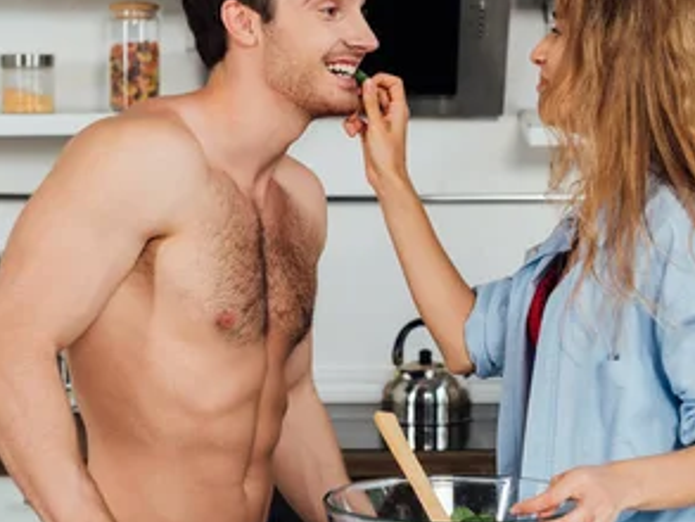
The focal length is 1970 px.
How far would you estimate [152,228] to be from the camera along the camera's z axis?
2790mm

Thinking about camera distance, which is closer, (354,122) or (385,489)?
(385,489)

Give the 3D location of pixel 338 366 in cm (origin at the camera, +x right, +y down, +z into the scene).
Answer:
(-2, 25, 461)

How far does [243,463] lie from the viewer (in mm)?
2953

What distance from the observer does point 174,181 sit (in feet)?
9.21

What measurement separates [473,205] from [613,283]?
2077mm

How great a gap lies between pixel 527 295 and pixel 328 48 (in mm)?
527

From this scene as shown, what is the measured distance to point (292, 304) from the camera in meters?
3.06

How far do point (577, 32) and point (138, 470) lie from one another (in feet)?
2.98

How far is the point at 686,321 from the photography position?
8.07 ft

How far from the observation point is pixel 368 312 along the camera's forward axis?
461 centimetres

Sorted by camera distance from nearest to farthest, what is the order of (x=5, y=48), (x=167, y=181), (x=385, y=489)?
1. (x=385, y=489)
2. (x=167, y=181)
3. (x=5, y=48)

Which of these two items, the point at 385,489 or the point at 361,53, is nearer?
the point at 385,489

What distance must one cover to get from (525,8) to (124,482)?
77.7 inches

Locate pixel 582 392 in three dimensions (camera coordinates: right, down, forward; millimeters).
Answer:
(307, 172, 2574)

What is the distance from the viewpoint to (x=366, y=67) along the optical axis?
4234 mm

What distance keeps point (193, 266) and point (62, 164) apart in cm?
25

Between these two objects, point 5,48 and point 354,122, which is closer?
point 354,122

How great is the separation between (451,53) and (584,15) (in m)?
1.63

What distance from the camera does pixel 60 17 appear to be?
4.49m

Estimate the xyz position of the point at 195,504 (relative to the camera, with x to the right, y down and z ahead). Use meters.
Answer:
(-0.22, 0.36, 2.91)

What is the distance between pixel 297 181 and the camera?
316 cm

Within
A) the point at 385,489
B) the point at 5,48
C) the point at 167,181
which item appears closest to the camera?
the point at 385,489
